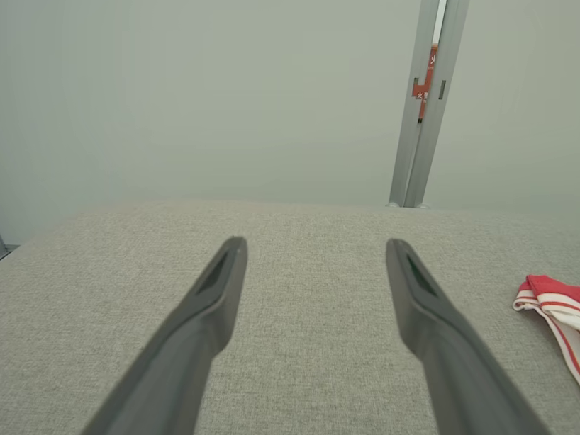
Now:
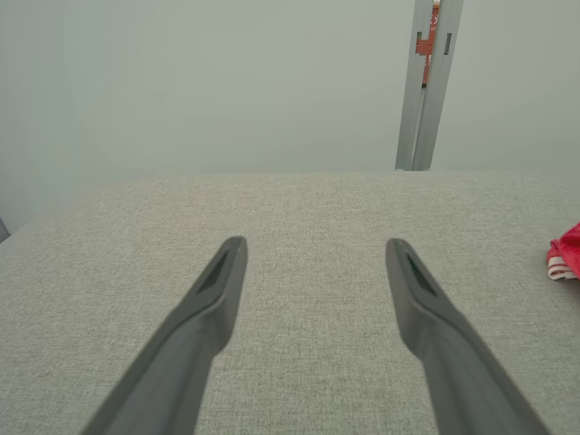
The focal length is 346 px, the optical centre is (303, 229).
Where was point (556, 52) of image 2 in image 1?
[543, 103]
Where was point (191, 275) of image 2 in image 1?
hidden
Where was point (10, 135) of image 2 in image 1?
[16, 148]
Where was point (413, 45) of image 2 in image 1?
[410, 88]
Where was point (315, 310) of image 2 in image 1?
[311, 339]
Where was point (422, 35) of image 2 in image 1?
[419, 81]
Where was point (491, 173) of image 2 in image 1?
[478, 215]
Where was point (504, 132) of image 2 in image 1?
[493, 174]
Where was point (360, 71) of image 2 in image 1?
[359, 109]
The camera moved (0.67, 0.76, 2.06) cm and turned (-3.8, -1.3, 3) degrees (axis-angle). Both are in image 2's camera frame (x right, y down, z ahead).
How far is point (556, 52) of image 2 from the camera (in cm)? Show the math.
Same point in image 1: (543, 103)
Lens distortion: too large to triangulate
Estimated depth ≈ 61.2 cm
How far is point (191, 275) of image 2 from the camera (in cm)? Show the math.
Same point in image 1: hidden, so can't triangulate
Estimated depth ≈ 27.1 cm
